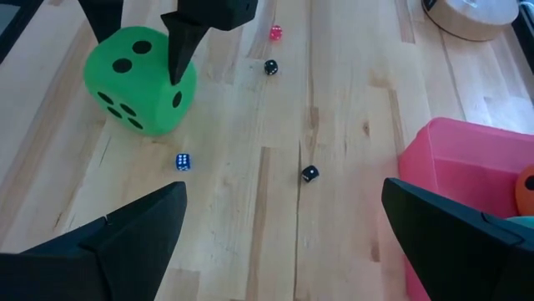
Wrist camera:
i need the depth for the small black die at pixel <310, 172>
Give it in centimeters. Approximately 29.1 centimetres.
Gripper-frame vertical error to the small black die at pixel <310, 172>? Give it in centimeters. Down 7.0 centimetres.
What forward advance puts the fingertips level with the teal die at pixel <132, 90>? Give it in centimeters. Approximately 14.4 centimetres.
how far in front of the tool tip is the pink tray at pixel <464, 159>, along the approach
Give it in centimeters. Approximately 20.4 centimetres.
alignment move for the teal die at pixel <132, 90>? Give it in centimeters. Left 12.7 centimetres, then up 2.0 centimetres.
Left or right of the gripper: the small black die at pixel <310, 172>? Right.
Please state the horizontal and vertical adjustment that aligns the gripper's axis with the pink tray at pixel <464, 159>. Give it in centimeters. Right 22.8 centimetres, then down 7.0 centimetres.
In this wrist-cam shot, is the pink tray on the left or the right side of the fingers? Right.
